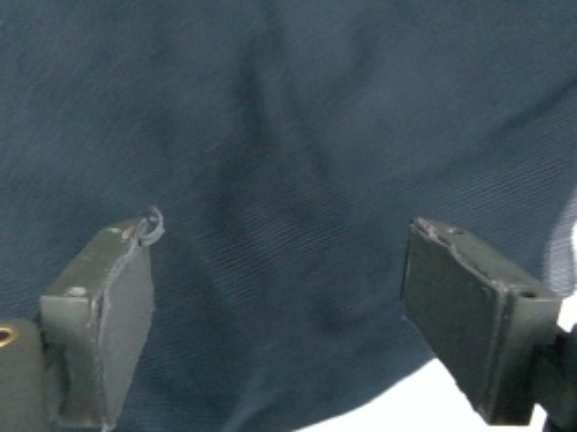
quick q: pixel column 141, row 133 farther from cam than pixel column 573, row 117? (yes/no)
Answer:
no
How much farther than pixel column 443, row 382 is pixel column 567, row 43 from the camera? Use a full sentence.
Answer:
Along the viewing axis, pixel column 567, row 43 lies beyond pixel column 443, row 382 by 3.9 cm.
Give me the direct distance from pixel column 58, row 125 to pixel column 567, row 43. Use a full sentence.
Answer:
From pixel column 58, row 125 to pixel column 567, row 43 it is 25.5 cm.
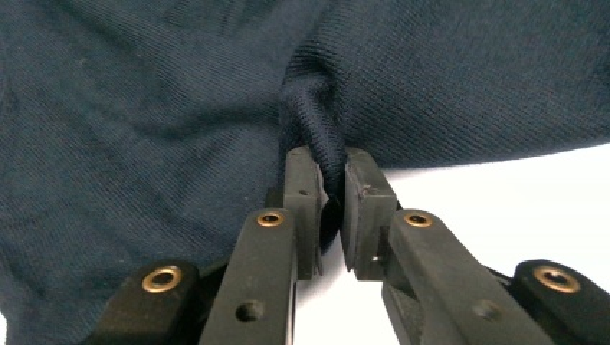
quick q: pixel column 46, row 204 farther from cam than pixel column 279, row 216? (yes/no)
Answer:
yes
Give me the direct distance from pixel column 279, row 216 to pixel column 101, row 112. Use a full sentence.
Answer:
From pixel column 279, row 216 to pixel column 101, row 112 it is 13.6 cm.
